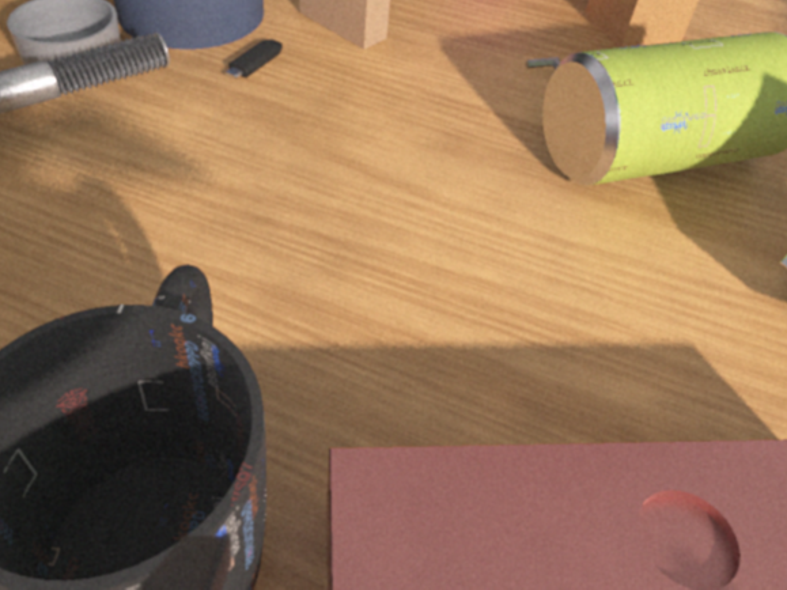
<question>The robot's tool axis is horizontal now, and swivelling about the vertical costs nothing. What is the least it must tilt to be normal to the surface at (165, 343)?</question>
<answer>1 degree</answer>
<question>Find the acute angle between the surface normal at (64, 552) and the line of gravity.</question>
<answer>0 degrees</answer>
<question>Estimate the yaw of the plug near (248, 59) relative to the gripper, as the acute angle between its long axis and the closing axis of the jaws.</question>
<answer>59 degrees</answer>
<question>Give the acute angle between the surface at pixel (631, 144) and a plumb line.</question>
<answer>13 degrees</answer>
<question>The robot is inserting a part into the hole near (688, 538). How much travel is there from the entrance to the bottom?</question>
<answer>0.4 cm</answer>
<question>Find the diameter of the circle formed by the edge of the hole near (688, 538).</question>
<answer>2.9 cm</answer>
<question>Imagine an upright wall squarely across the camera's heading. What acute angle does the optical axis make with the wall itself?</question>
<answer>41 degrees</answer>
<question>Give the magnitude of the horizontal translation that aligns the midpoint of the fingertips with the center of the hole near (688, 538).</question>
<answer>8.6 cm</answer>
